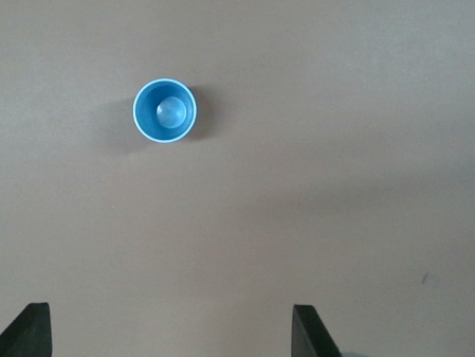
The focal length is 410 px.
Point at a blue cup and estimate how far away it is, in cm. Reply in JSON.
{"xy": [164, 108], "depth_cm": 58.2}
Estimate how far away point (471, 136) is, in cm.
61.0
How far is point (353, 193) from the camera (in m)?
0.620
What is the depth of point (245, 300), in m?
0.641
